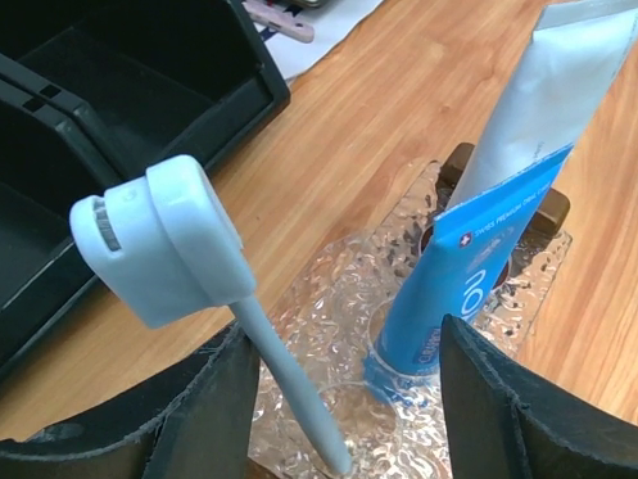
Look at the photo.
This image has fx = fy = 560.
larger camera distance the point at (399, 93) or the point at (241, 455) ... the point at (399, 93)
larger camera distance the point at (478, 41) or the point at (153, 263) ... the point at (478, 41)
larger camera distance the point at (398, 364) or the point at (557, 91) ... the point at (398, 364)
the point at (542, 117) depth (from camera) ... 162 mm
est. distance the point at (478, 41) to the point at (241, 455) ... 412 mm
